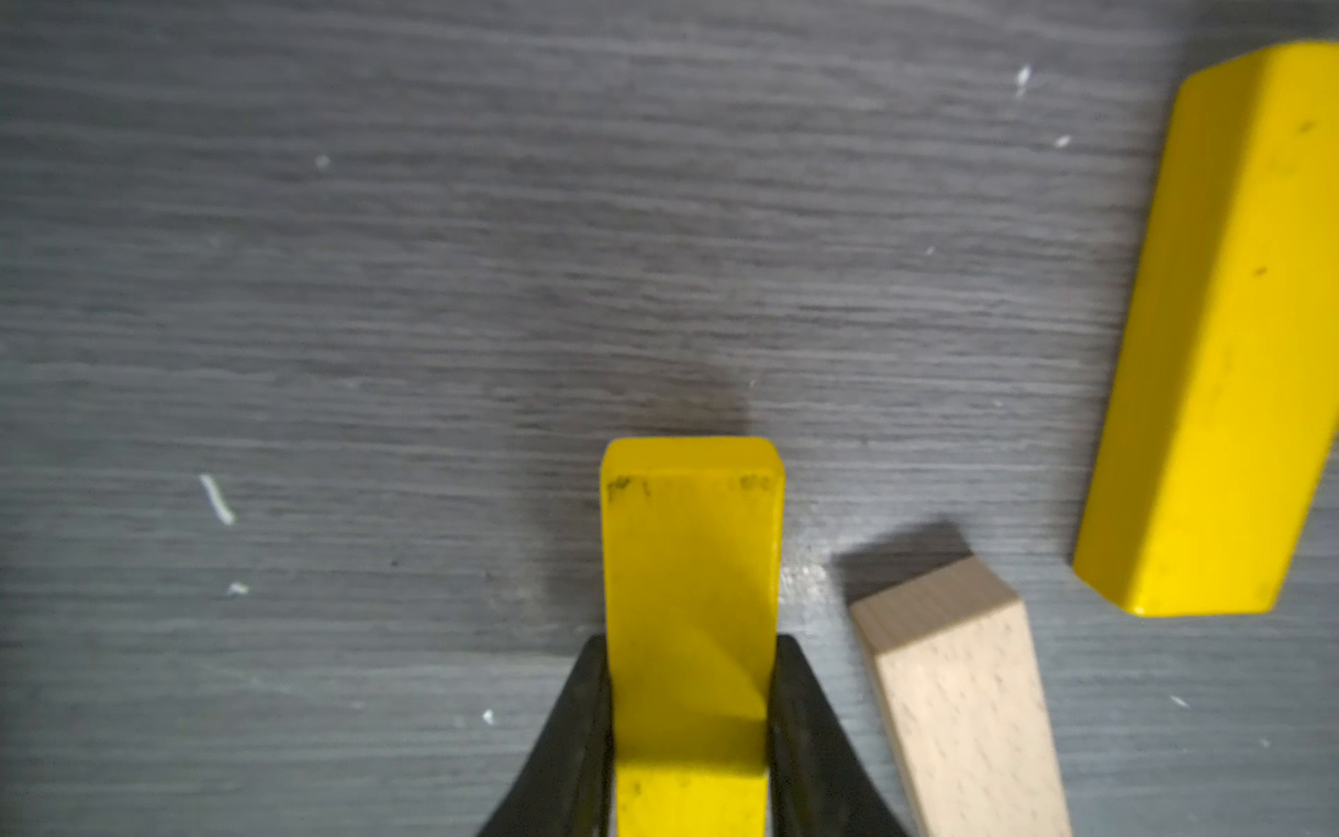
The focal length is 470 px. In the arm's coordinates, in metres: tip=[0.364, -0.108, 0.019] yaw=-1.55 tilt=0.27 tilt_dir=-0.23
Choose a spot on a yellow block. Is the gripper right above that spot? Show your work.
Yellow block: pixel (690, 495)
Going straight down, the gripper lands at: (681, 666)
Gap right in the picture ≈ 0.000 m
Gap up in the picture ≈ 0.041 m
Picture right, in the arm's axes = (cos(yaw), sin(yaw)) = (cos(-1.55), sin(-1.55)) = (0.021, -1.000)
Picture up, in the arm's axes = (-sin(yaw), cos(yaw)) = (1.000, 0.021)
Move = gap right · picture right + gap up · picture up = 0.000 · (0.021, -1.000) + 0.041 · (1.000, 0.021) = (0.041, 0.001) m
Goal = tip + move = (0.364, -0.108) + (0.041, 0.001) = (0.405, -0.107) m
Distance to move = √(0.041² + 0.001²) = 0.041 m
Lined up (within 0.02 m)? 0.041 ≥ 0.02, so no
